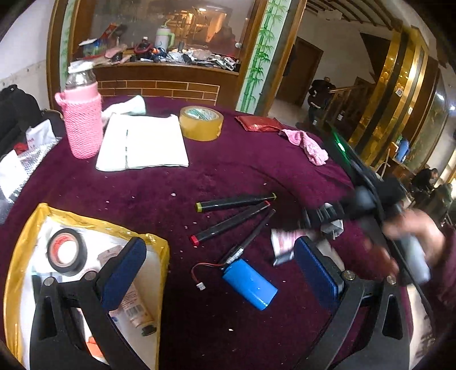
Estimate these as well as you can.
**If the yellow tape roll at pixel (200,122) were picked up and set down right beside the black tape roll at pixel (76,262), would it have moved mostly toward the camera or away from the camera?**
Toward the camera

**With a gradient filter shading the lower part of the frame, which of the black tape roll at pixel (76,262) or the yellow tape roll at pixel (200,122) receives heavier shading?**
The black tape roll

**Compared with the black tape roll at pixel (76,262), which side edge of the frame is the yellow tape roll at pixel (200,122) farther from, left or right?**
Left

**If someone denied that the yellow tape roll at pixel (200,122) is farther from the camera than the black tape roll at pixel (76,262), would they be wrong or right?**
Wrong

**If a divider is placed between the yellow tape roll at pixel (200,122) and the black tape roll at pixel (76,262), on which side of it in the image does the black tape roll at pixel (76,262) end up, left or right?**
Left

